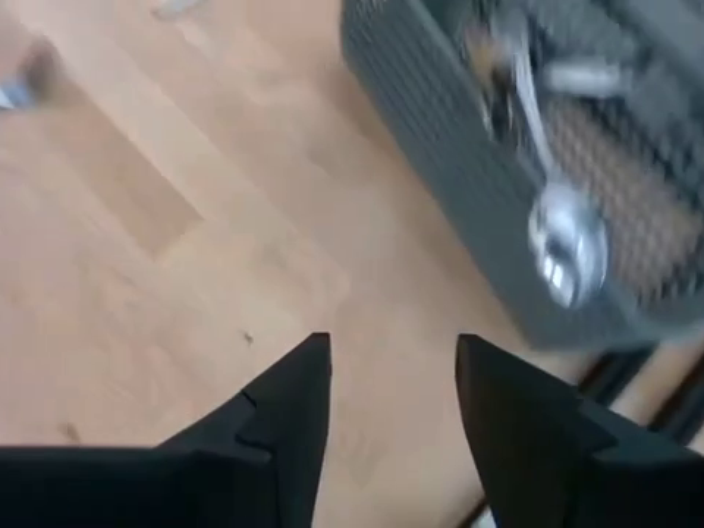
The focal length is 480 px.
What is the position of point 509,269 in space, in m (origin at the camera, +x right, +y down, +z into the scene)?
(0.111, 0.004, 0.334)

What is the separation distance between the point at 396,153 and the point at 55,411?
31.1 centimetres

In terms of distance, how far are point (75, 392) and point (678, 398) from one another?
42.8cm

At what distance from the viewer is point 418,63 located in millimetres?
305

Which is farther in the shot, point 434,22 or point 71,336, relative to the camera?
point 71,336

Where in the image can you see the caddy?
(643, 191)

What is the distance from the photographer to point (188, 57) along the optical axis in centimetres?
39.6

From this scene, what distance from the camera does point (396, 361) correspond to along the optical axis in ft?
1.12

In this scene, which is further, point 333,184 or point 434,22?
point 333,184

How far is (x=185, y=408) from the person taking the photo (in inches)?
12.67

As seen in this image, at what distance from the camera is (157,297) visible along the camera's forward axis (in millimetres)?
341

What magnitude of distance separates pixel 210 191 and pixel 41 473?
1.148ft

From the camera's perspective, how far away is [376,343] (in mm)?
343

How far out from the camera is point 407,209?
14.74 inches

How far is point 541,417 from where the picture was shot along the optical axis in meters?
0.07

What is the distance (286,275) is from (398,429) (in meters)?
0.14

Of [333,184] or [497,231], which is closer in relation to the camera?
[497,231]

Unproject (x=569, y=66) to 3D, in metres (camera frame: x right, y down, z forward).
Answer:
(0.124, -0.112, 0.269)
